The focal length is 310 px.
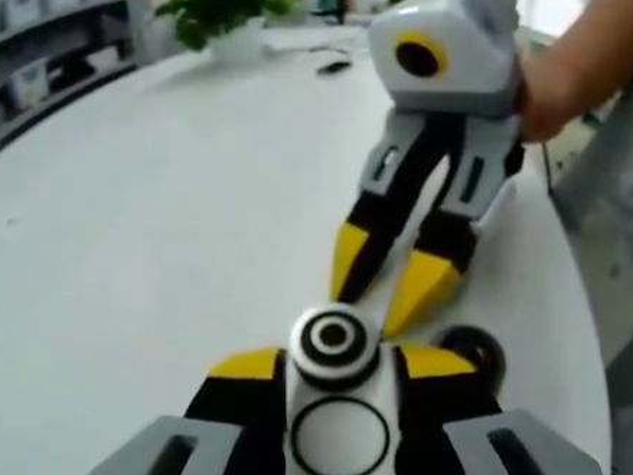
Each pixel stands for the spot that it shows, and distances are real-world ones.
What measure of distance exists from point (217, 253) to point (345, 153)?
164 millimetres

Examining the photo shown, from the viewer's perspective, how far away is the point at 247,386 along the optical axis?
0.09 meters

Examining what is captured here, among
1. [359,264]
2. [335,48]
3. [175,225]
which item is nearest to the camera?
[359,264]

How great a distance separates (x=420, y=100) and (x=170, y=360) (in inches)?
7.86

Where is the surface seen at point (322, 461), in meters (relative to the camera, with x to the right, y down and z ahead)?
(0.001, 0.099, 0.109)

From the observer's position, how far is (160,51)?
3.856ft

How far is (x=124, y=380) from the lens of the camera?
0.13m

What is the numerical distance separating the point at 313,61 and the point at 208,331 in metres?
0.68

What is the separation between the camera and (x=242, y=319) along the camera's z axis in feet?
0.55

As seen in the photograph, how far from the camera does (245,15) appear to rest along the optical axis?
551 mm

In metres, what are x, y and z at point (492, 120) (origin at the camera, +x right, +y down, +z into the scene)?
(0.092, -0.060, 0.133)

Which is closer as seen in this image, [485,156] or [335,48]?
[485,156]

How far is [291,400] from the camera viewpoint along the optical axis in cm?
13.1

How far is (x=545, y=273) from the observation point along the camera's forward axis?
6.71 inches

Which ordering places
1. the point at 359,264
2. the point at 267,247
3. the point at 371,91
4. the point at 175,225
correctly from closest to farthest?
the point at 359,264 < the point at 267,247 < the point at 175,225 < the point at 371,91

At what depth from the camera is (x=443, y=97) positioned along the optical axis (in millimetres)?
139

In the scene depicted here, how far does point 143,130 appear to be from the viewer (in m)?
0.40

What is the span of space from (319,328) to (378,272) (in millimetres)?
64

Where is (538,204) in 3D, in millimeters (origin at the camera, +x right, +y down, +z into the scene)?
(201, -25, 225)

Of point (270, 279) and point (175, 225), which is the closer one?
point (270, 279)

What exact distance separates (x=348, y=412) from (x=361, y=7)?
4.68 m

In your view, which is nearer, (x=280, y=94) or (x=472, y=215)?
(x=472, y=215)

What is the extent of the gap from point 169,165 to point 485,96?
0.30 meters
